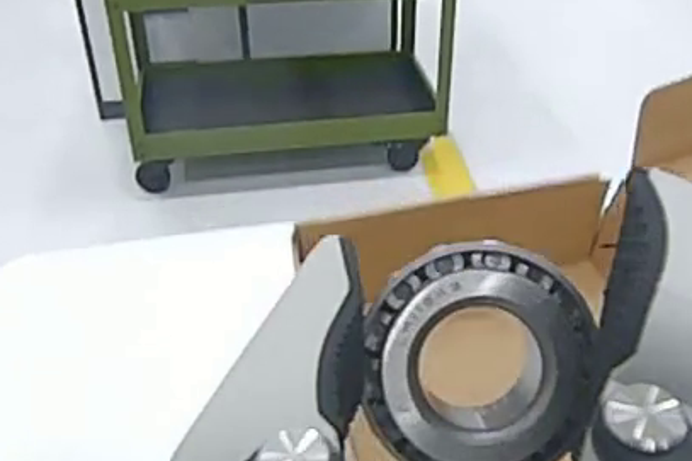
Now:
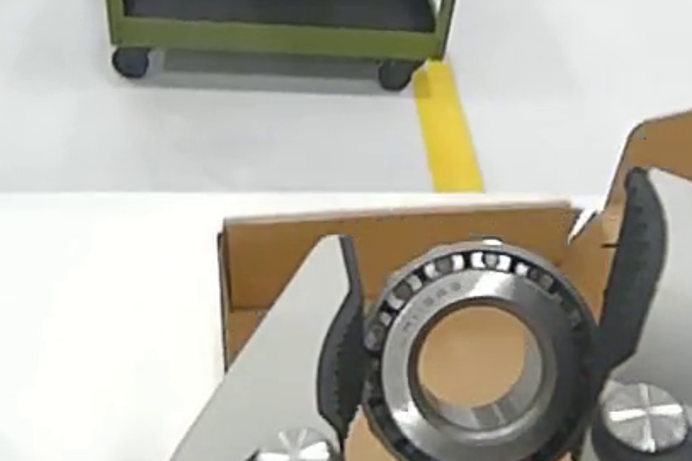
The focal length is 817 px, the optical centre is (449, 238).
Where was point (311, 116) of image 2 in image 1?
[330, 205]
